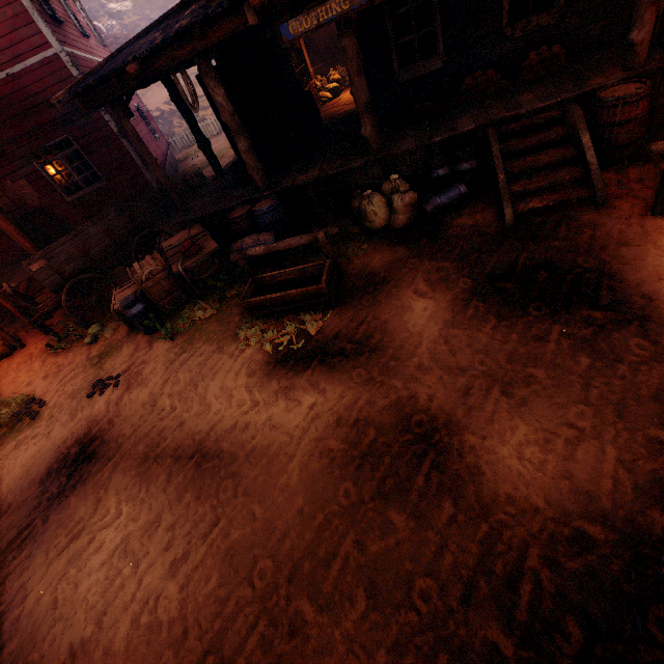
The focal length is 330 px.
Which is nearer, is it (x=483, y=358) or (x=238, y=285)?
(x=483, y=358)

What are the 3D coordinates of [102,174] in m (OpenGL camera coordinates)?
(-7.60, 5.20, -10.98)

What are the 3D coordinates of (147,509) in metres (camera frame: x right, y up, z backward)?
(-2.12, -2.05, -3.82)

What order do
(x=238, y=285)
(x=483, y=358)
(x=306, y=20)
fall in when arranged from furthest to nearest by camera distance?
(x=238, y=285), (x=306, y=20), (x=483, y=358)

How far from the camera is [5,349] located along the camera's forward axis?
832 cm

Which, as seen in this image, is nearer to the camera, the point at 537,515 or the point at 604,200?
the point at 537,515

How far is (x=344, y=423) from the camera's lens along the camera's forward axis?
3.69 meters

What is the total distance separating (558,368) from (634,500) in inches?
48.6

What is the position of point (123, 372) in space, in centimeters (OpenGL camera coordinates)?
(-378, -75, -604)

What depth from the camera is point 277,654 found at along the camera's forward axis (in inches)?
99.1

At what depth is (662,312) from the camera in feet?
10.9

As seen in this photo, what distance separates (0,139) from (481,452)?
14583mm

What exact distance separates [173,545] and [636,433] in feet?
14.4

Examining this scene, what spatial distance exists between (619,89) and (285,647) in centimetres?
777

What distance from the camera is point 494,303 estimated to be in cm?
416

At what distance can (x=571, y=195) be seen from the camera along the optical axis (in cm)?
480

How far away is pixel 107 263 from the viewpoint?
766cm

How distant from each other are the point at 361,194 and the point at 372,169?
1.69 feet

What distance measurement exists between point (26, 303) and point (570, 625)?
9.54 meters

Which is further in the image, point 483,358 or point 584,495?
point 483,358

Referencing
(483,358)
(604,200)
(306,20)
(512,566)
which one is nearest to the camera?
(512,566)

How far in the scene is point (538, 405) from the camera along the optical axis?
3.12m

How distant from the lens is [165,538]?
3484 millimetres
